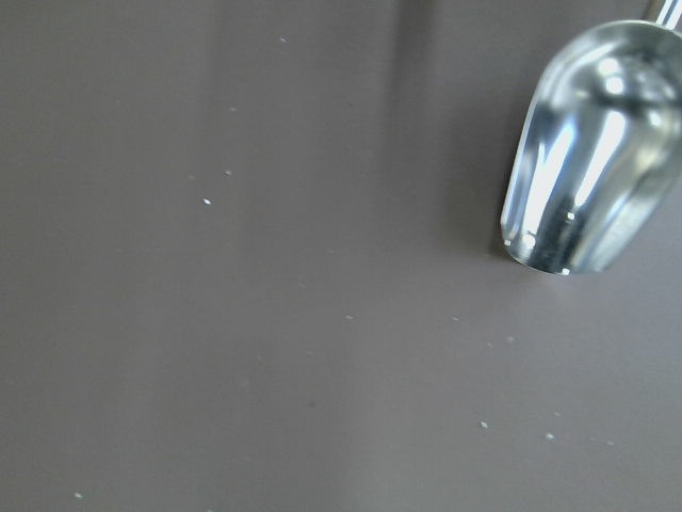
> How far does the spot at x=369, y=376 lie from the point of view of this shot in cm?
30.5
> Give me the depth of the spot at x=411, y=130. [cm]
31.8
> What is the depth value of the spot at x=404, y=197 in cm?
31.4
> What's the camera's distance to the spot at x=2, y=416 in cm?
30.9
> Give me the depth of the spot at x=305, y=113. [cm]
32.1
